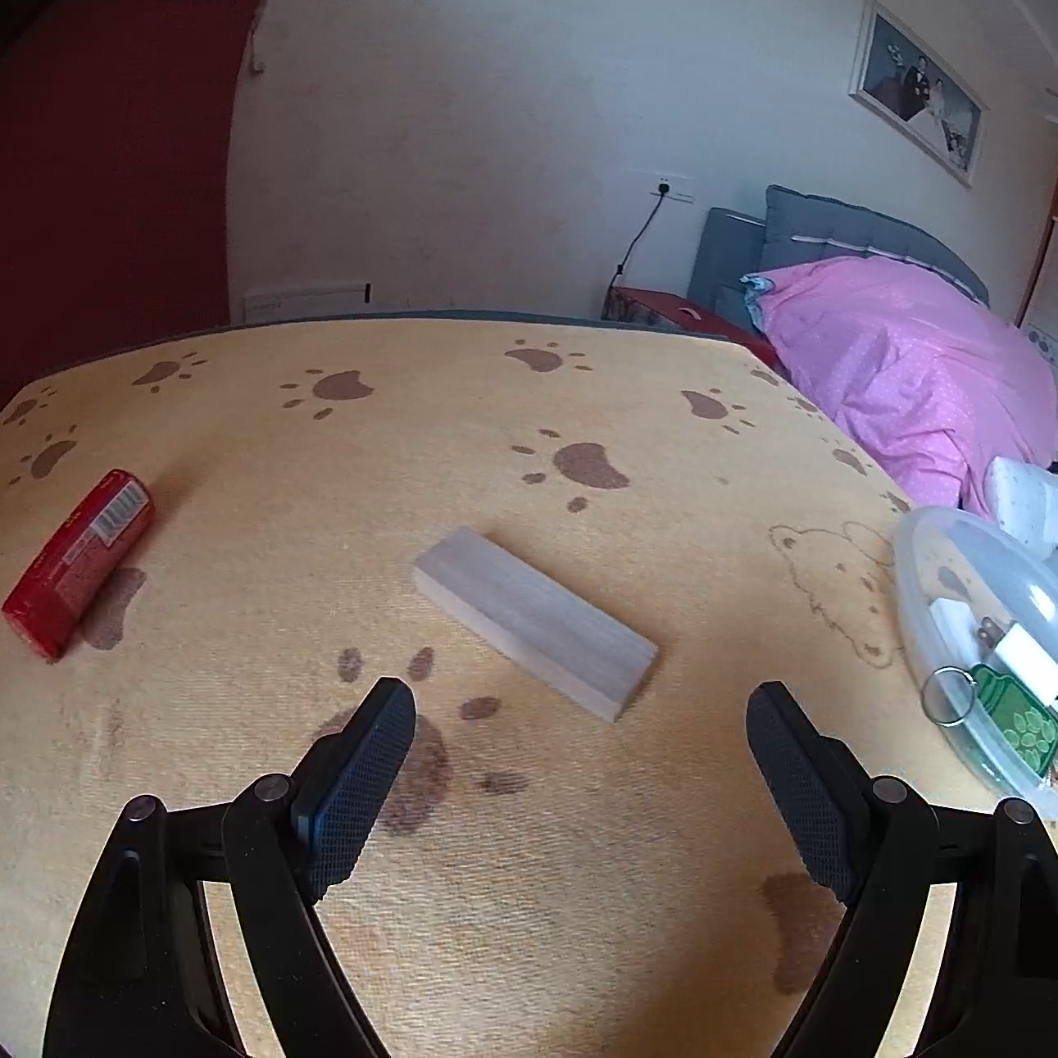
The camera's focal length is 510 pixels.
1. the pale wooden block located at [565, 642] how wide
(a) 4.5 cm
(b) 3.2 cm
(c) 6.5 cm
(b)
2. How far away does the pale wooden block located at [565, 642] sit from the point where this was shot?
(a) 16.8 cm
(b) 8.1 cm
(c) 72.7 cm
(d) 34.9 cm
(a)
